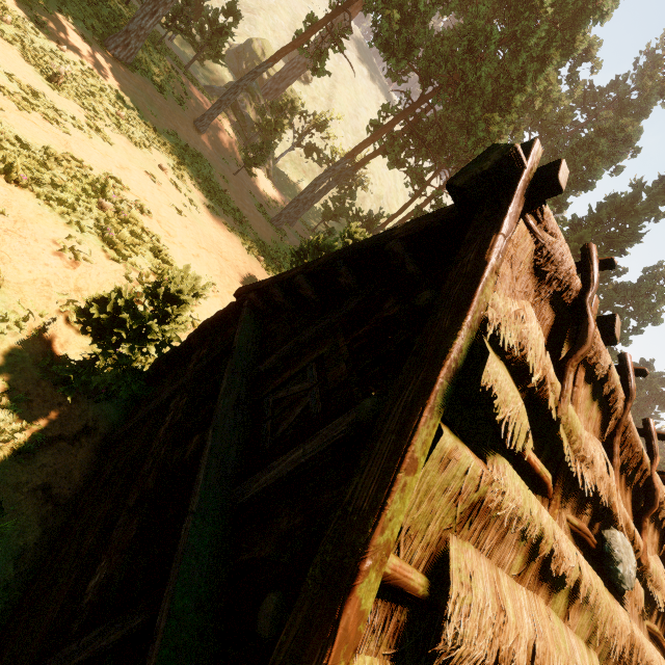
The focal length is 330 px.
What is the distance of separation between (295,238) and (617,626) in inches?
1167

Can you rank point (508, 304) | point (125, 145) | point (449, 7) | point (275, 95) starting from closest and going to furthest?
1. point (508, 304)
2. point (125, 145)
3. point (449, 7)
4. point (275, 95)

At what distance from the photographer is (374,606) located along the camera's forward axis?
171 centimetres

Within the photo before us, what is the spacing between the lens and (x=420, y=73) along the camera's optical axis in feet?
79.4

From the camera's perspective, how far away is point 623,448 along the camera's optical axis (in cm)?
471

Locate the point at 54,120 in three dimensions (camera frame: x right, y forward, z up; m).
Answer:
(-8.95, 10.70, 6.84)

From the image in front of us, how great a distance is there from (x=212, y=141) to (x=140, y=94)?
612 centimetres

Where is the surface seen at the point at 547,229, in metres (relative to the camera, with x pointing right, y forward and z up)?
(2.05, 3.18, 0.99)

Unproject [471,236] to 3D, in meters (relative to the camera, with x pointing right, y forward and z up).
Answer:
(1.19, 2.84, 0.82)

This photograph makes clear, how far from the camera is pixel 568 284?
3221 mm

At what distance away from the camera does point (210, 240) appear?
15.8 metres

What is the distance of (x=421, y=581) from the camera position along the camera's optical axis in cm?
182

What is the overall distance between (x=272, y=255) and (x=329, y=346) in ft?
69.4

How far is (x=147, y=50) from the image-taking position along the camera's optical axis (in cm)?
2012

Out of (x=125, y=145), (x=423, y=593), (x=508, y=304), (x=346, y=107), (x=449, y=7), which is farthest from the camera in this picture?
(x=346, y=107)

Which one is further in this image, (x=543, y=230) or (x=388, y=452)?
(x=543, y=230)

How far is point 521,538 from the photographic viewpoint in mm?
2307

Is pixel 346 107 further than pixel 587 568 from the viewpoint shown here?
Yes

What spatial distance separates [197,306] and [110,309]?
5.28m

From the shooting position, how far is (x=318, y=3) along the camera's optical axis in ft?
224

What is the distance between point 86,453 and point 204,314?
5567mm

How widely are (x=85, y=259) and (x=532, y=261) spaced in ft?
29.2

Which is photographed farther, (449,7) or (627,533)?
(449,7)
